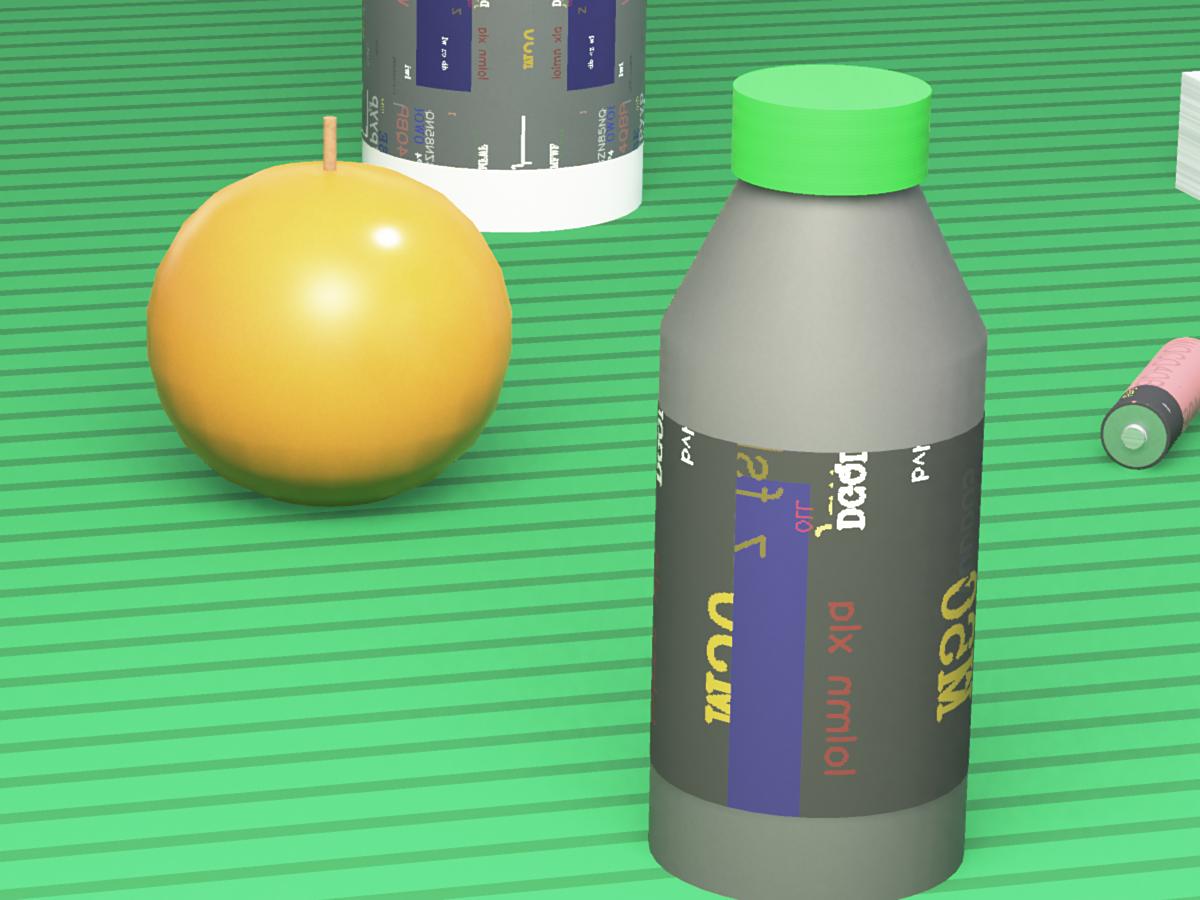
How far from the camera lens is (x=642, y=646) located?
83.8cm

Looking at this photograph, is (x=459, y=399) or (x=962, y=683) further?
(x=459, y=399)

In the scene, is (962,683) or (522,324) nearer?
(962,683)

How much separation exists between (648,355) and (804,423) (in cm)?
31.2

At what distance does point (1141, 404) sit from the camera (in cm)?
93.8

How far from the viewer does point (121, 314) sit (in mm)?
1037

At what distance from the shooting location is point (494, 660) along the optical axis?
830 mm

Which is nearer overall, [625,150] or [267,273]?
[267,273]

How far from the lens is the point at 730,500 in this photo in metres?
0.711

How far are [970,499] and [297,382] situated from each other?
0.630ft

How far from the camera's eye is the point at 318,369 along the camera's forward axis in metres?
0.875

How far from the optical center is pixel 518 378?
0.996m

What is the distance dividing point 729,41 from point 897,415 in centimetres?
61.6

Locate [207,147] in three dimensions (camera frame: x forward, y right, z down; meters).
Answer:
(1.184, -0.099, -0.076)

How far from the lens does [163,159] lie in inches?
46.10

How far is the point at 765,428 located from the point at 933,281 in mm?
34

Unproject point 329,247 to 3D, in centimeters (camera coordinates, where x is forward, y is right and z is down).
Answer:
(87.8, -5.0, -3.8)
